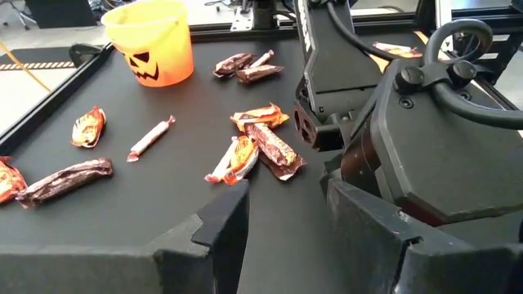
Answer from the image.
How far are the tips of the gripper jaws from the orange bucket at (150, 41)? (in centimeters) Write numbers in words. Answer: Forty-two centimetres
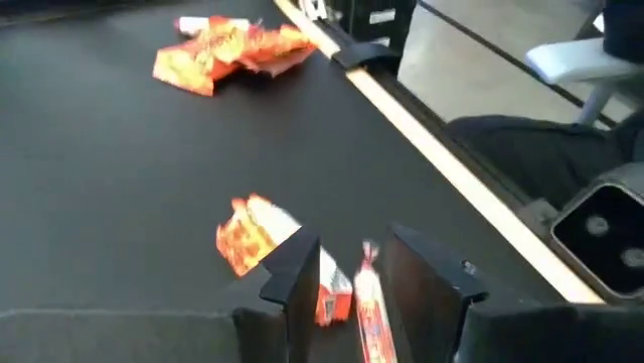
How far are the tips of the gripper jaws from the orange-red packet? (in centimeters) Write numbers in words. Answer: Six centimetres
